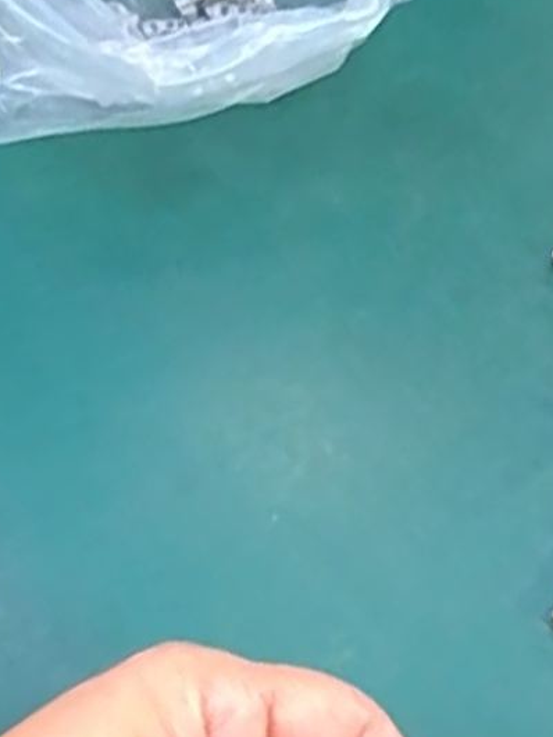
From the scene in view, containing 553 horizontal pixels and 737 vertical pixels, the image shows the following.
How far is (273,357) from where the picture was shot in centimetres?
35.3

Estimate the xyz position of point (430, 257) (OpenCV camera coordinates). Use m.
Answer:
(0.054, -0.039, 0.379)

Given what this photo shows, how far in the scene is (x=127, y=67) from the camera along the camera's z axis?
0.363 m

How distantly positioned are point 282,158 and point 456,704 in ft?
0.721

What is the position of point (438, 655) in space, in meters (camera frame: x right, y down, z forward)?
(0.043, 0.075, 0.286)

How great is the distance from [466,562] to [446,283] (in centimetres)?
10.8

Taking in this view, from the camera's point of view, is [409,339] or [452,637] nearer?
[452,637]

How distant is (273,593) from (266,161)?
0.586 feet

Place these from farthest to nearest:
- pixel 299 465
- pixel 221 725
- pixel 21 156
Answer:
pixel 21 156
pixel 299 465
pixel 221 725

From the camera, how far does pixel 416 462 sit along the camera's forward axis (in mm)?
327

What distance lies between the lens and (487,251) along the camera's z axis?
0.379 m

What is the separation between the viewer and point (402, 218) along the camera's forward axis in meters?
0.392

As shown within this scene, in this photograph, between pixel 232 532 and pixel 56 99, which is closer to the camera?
pixel 232 532

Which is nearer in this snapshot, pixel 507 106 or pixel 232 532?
pixel 232 532

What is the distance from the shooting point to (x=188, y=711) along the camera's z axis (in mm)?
209

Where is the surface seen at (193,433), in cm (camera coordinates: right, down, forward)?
(-2.5, 2.0, 33.9)

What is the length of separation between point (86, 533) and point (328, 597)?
0.242 feet

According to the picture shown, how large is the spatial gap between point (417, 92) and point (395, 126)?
25 mm

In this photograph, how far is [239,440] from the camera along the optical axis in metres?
0.336

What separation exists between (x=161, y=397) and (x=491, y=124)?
17.9 cm

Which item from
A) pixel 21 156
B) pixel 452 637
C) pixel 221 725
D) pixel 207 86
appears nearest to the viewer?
pixel 221 725

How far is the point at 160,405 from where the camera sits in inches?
13.64

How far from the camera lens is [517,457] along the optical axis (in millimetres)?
324
